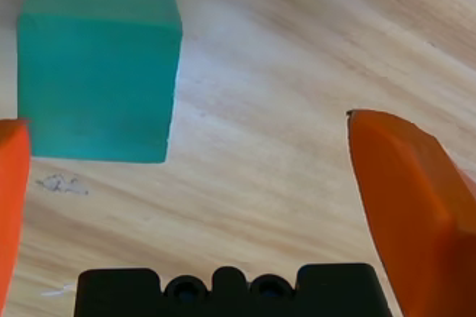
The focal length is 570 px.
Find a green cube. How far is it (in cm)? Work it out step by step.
Pixel: (97, 67)
Edge pixels: (17, 63), (177, 75)
Span in the image = √((177 - 17)² + (75 - 63)²) = 160 px
Real span ≈ 4.1 cm
Depth = focal length · real span / span in the image = 570 · 4.1 / 160 = 14.6 cm
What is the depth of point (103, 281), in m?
0.08
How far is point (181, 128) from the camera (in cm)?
19.9
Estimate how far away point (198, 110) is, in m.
0.20
